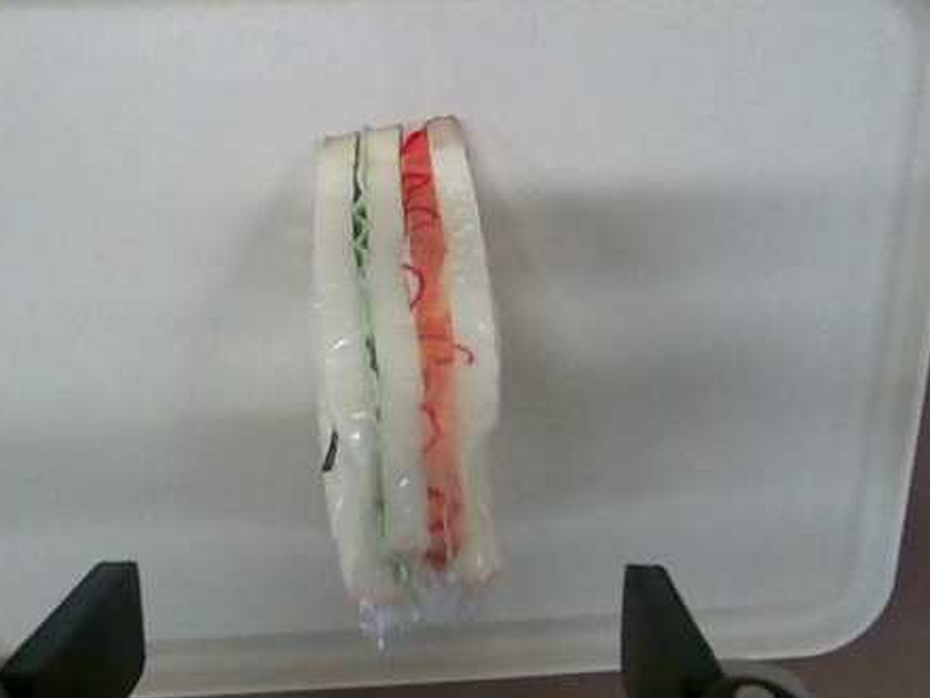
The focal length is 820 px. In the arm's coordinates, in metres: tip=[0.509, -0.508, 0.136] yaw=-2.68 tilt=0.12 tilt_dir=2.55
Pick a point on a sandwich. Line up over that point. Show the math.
Sandwich: pixel (404, 364)
Spot straight below the gripper: (389, 442)
Error right in the picture ≈ 0.005 m
Error up in the picture ≈ 0.021 m
Picture right, in the arm's axes = (cos(yaw), sin(yaw)) = (cos(-2.68), sin(-2.68)) = (-0.895, -0.445)
Picture up, in the arm's axes = (-sin(yaw), cos(yaw)) = (0.445, -0.895)
Move = error right × picture right + error up × picture up = 0.005 × (-0.895, -0.445) + 0.021 × (0.445, -0.895) = (0.005, -0.021) m
Goal = tip + move = (0.509, -0.508) + (0.005, -0.021) = (0.514, -0.529) m
Distance to move = √(0.005² + (-0.021)²) = 0.022 m
Already lined up (within 0.02 m)? 0.022 ≥ 0.02, so no
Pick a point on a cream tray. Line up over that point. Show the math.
Cream tray: pixel (22, 216)
Spot straight below the gripper: (389, 442)
Error right in the picture ≈ -0.121 m
Error up in the picture ≈ 0.053 m
Picture right, in the arm's axes = (cos(yaw), sin(yaw)) = (cos(-2.68), sin(-2.68)) = (-0.895, -0.445)
Picture up, in the arm's axes = (-sin(yaw), cos(yaw)) = (0.445, -0.895)
Move = error right × picture right + error up × picture up = -0.121 × (-0.895, -0.445) + 0.053 × (0.445, -0.895) = (0.132, 0.006) m
Goal = tip + move = (0.509, -0.508) + (0.132, 0.006) = (0.641, -0.502) m
Distance to move = √(0.132² + 0.006²) = 0.132 m
Already lined up (within 0.02 m)? 0.132 ≥ 0.02, so no
